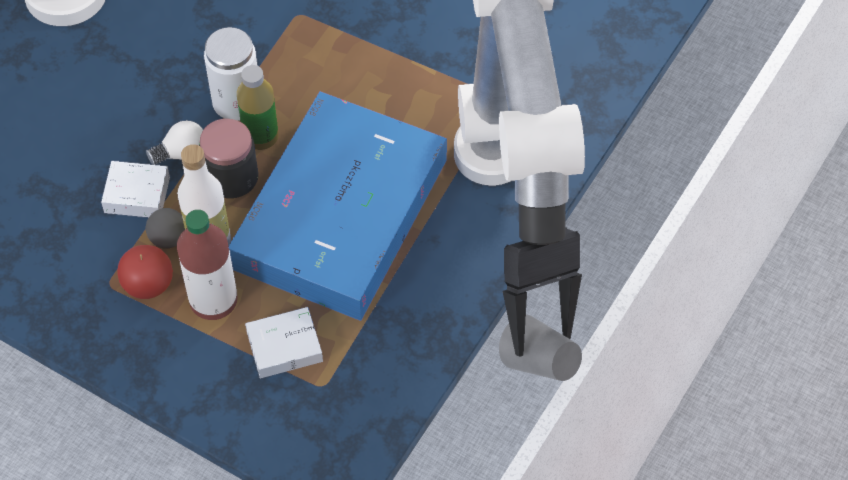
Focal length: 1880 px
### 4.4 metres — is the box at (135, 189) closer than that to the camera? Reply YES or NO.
YES.

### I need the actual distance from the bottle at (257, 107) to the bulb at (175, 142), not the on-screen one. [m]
About 0.14 metres apart.

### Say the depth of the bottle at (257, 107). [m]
That's 2.64 metres.

